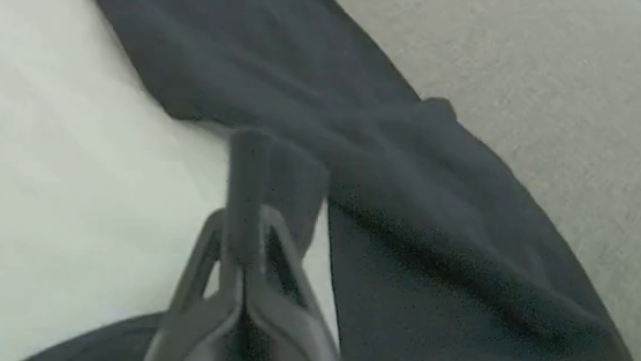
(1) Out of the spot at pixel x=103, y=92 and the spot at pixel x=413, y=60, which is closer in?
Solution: the spot at pixel x=103, y=92
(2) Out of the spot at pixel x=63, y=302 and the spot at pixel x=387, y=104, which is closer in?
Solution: the spot at pixel x=63, y=302
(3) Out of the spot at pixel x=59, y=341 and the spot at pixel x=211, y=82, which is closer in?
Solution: the spot at pixel x=59, y=341
